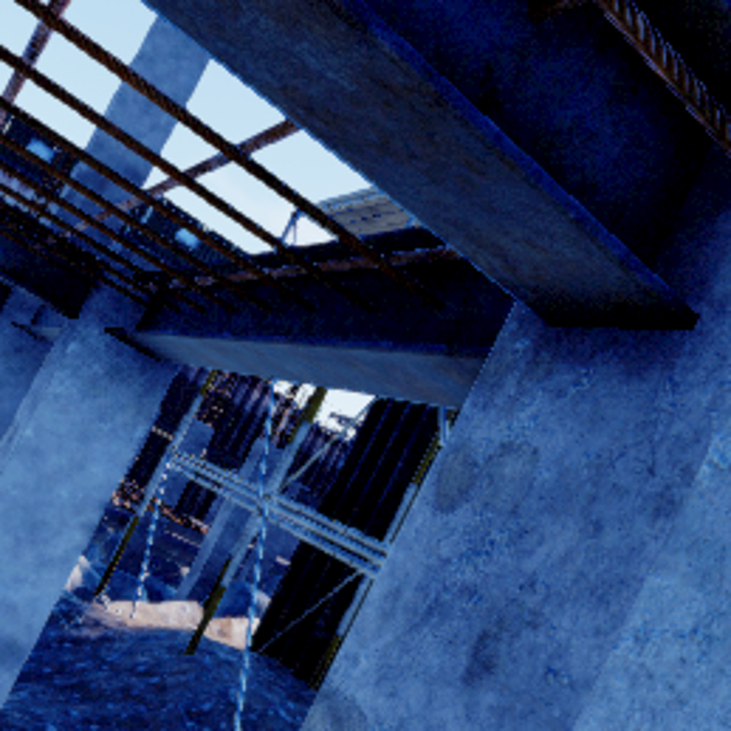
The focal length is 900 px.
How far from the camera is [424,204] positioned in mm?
1357

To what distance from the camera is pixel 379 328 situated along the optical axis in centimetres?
284

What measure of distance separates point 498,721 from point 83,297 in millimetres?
5196

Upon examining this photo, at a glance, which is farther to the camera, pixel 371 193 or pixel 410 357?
pixel 371 193

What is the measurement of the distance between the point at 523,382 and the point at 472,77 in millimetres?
492

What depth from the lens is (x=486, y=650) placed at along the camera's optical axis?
1237 mm

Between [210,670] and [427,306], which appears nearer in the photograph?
[427,306]

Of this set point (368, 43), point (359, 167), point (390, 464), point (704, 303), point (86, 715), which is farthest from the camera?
point (390, 464)

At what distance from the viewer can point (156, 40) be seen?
10830 mm

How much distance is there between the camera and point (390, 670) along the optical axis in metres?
1.40

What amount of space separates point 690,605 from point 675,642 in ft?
0.17

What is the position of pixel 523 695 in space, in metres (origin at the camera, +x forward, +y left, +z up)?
(1.13, -0.21, -0.44)

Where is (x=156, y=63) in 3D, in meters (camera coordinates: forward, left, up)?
(10.83, 2.13, 3.05)

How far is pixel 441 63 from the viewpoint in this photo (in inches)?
48.7

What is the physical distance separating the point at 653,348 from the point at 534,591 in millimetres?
391

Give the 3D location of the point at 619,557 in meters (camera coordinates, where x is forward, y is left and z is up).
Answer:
(1.12, -0.33, -0.25)

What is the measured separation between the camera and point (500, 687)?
117cm

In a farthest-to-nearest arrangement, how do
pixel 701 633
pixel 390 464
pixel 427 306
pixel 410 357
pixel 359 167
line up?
pixel 390 464 → pixel 427 306 → pixel 410 357 → pixel 359 167 → pixel 701 633

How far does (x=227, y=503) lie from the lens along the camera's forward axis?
16824 millimetres

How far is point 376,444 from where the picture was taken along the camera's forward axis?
12.0 metres

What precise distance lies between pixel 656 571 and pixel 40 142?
43045 mm

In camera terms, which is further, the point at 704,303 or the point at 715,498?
the point at 704,303

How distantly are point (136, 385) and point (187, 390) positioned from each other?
30.9m
